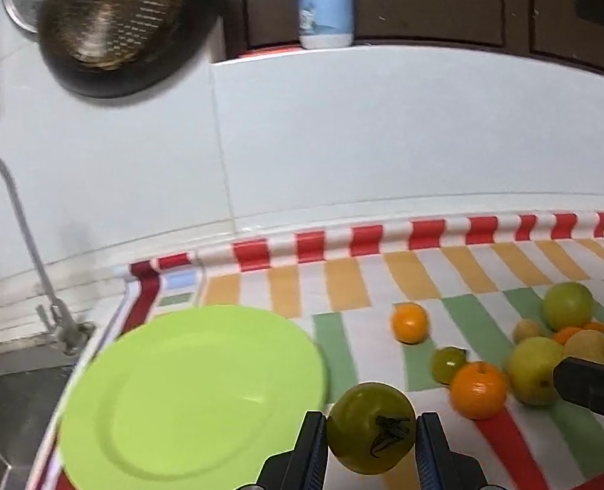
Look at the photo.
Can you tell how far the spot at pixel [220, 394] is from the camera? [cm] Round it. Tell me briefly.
About 28 centimetres.

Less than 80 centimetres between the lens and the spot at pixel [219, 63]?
Yes

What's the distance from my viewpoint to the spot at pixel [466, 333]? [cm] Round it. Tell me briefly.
31 centimetres from the camera.

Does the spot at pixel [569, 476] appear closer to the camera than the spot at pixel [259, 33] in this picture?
Yes

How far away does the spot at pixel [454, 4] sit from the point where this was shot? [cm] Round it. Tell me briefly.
About 42 centimetres.

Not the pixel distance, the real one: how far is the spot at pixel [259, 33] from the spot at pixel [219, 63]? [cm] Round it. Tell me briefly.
approx 9 centimetres

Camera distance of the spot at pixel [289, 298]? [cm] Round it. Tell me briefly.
It's about 40 centimetres away.

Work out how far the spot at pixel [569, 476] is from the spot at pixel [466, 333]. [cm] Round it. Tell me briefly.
It's about 16 centimetres.

